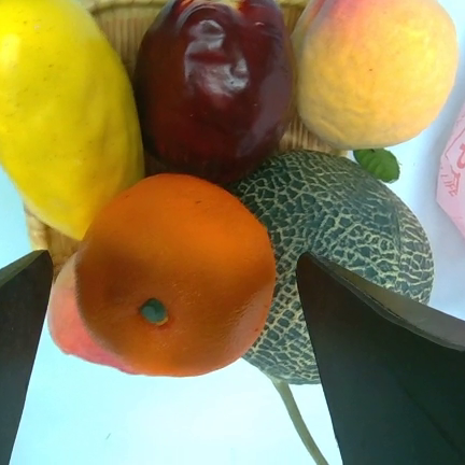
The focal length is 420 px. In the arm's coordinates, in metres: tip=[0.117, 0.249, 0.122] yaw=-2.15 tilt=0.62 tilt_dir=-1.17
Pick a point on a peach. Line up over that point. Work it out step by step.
Peach: at (377, 45)
Spot straight below the gripper: (173, 257)
Offset right in the image: about 0.091 m
Offset up in the image: about 0.069 m
Image right, in the arm's axes = (cos(yaw), sin(yaw)) = (cos(-2.15), sin(-2.15)) = (-0.547, -0.837)
Image up, in the arm's axes = (-sin(yaw), cos(yaw)) = (0.837, -0.547)
Move = offset right * image right + offset up * image up = 0.091 * (-0.547, -0.837) + 0.069 * (0.837, -0.547) = (0.008, -0.114) m
Target = tip + move = (0.117, 0.249) + (0.008, -0.114) = (0.125, 0.135) m
Distance to move = sqrt(0.008^2 + (-0.114)^2) = 0.114 m
Already lined up (within 0.02 m)? 0.114 >= 0.02, so no
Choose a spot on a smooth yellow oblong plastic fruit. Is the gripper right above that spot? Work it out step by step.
Smooth yellow oblong plastic fruit: at (51, 96)
Spot straight below the gripper: (173, 257)
Offset right in the image: about -0.033 m
Offset up in the image: about 0.055 m
Image right, in the arm's axes = (cos(yaw), sin(yaw)) = (cos(-2.15), sin(-2.15)) = (-0.547, -0.837)
Image up, in the arm's axes = (-sin(yaw), cos(yaw)) = (0.837, -0.547)
Move = offset right * image right + offset up * image up = -0.033 * (-0.547, -0.837) + 0.055 * (0.837, -0.547) = (0.064, -0.002) m
Target = tip + move = (0.117, 0.249) + (0.064, -0.002) = (0.181, 0.247) m
Distance to move = sqrt(0.064^2 + (-0.002)^2) = 0.064 m
Lined up (within 0.02 m)? 0.064 >= 0.02, so no
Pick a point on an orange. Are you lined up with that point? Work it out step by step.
Orange: at (175, 261)
Spot straight below the gripper: (173, 257)
Offset right in the image: about -0.006 m
Offset up in the image: about 0.009 m
Image right, in the arm's axes = (cos(yaw), sin(yaw)) = (cos(-2.15), sin(-2.15)) = (-0.547, -0.837)
Image up, in the arm's axes = (-sin(yaw), cos(yaw)) = (0.837, -0.547)
Move = offset right * image right + offset up * image up = -0.006 * (-0.547, -0.837) + 0.009 * (0.837, -0.547) = (0.011, 0.000) m
Target = tip + move = (0.117, 0.249) + (0.011, 0.000) = (0.128, 0.249) m
Distance to move = sqrt(0.011^2 + 0.000^2) = 0.011 m
Lined up (within 0.02 m)? 0.011 < 0.02, so yes
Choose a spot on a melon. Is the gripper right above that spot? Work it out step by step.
Melon: at (319, 206)
Spot straight below the gripper: (173, 257)
Offset right in the image: about 0.062 m
Offset up in the image: about 0.009 m
Image right, in the arm's axes = (cos(yaw), sin(yaw)) = (cos(-2.15), sin(-2.15)) = (-0.547, -0.837)
Image up, in the arm's axes = (-sin(yaw), cos(yaw)) = (0.837, -0.547)
Move = offset right * image right + offset up * image up = 0.062 * (-0.547, -0.837) + 0.009 * (0.837, -0.547) = (-0.026, -0.057) m
Target = tip + move = (0.117, 0.249) + (-0.026, -0.057) = (0.091, 0.192) m
Distance to move = sqrt((-0.026)^2 + (-0.057)^2) = 0.063 m
Lined up (within 0.02 m)? 0.063 >= 0.02, so no
